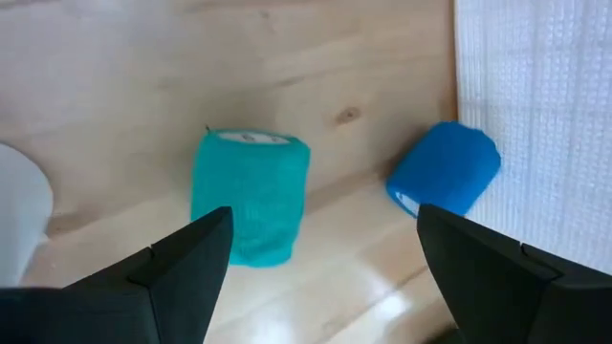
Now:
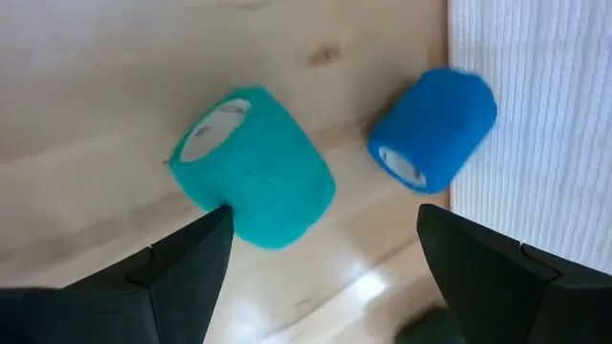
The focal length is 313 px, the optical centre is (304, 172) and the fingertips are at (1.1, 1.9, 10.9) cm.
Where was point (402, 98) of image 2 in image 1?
[415, 146]
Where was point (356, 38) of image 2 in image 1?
[374, 98]
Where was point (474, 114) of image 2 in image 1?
[479, 161]
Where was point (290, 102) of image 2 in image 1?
[318, 156]
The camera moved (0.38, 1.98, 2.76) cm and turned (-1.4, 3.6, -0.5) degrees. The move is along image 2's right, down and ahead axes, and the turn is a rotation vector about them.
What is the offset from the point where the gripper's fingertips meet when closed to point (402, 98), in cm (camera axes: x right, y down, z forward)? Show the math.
Match in image 1: (415, 146)
Lens distortion: small
Corrected for the turn = (415, 146) rotated by (1.4, -3.6, 0.5) degrees = (394, 140)
Disparity in y = 140 − 98 = 42 px
Pixels from centre = 140 − 172 = -32 px
Depth = (focal length × move down − pixels from centre × move ahead) / disparity = (313 × 1.98 − (-32) × 2.76) / 42 = (619.74 − (-88.32)) / 42 = 708.06 / 42 = 16.9 cm
Right of the camera = (x − centre x) × depth / focal length = (402 − 304) × 16.9 / 313 = 5.3 cm
Down from the camera = (y − centre y) × depth / focal length = (98 − 172) × 16.9 / 313 = -4.0 cm
From the fingertips = (right, down, depth) − fingertips = (5.3, -4.0, 16.9) − (1.1, 1.9, 10.9) = (4.2, -5.9, 6.0) cm
Between the fingers? no
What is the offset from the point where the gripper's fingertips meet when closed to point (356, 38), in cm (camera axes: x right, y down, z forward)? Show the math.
Match in image 1: (374, 98)
Lens distortion: small
Corrected for the turn = (374, 98) rotated by (1.4, -3.6, 0.5) degrees = (355, 91)
Disparity in y = 91 − 38 = 53 px
Pixels from centre = 91 − 172 = -81 px
Depth = (focal length × move down − pixels from centre × move ahead) / disparity = (313 × 1.98 − (-81) × 2.76) / 53 = (619.74 − (-223.56)) / 53 = 843.3 / 53 = 15.9 cm
Right of the camera = (x − centre x) × depth / focal length = (356 − 304) × 15.9 / 313 = 2.6 cm
Down from the camera = (y − centre y) × depth / focal length = (38 − 172) × 15.9 / 313 = -6.8 cm
From the fingertips = (right, down, depth) − fingertips = (2.6, -6.8, 15.9) − (1.1, 1.9, 10.9) = (1.5, -8.7, 5.0) cm
Between the fingers? no
